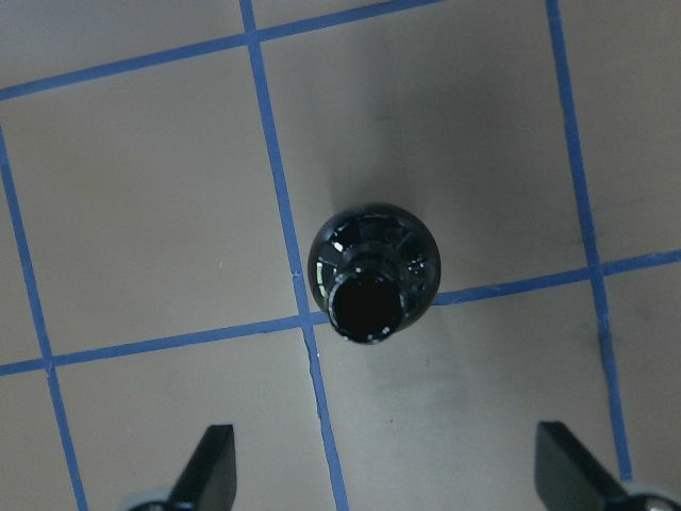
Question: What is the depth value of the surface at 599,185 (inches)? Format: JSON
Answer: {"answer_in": 15.5}

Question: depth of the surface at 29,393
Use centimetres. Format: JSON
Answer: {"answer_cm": 44.6}

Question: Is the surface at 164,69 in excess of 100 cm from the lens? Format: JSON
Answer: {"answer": false}

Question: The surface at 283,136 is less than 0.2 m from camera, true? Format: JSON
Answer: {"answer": false}

